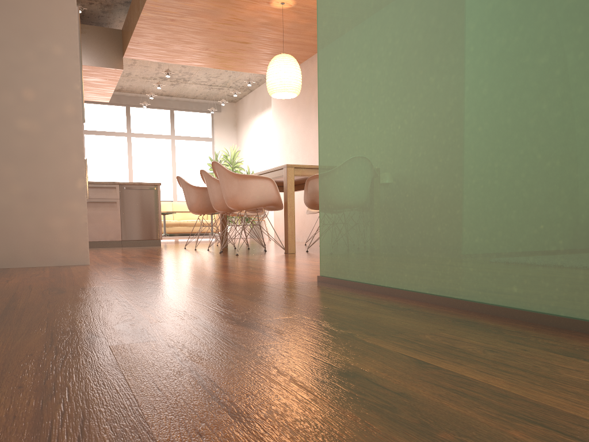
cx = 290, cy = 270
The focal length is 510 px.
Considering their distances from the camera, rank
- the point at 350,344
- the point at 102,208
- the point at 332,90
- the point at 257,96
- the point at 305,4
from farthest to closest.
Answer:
the point at 257,96 > the point at 102,208 > the point at 305,4 > the point at 332,90 > the point at 350,344

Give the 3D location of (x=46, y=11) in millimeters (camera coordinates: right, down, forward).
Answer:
(-1635, -1729, 3397)

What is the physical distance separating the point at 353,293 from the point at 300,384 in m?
1.09

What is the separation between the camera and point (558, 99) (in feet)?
3.84

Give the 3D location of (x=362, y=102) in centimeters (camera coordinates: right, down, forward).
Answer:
(27, -63, 189)

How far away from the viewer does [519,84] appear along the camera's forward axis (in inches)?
49.8

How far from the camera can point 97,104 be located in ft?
37.7

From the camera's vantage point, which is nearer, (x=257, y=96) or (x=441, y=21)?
(x=441, y=21)

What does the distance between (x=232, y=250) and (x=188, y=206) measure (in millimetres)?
928

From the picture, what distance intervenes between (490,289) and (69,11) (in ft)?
11.3

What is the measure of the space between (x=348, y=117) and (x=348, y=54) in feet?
0.78

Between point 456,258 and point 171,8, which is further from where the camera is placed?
point 171,8

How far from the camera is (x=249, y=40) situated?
6.94m

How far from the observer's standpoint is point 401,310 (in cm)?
147

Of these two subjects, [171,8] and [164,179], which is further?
[164,179]

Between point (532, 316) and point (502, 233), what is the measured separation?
23 cm

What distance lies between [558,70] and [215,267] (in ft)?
7.56

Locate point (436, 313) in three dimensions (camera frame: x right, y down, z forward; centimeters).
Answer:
(40, 12, 141)

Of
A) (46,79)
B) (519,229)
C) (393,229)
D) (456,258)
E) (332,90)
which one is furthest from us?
(46,79)

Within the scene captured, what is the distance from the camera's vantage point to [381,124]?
5.89 feet

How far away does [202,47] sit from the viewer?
23.6 feet

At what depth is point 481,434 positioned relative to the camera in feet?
1.96

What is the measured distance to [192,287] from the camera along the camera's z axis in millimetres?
2129
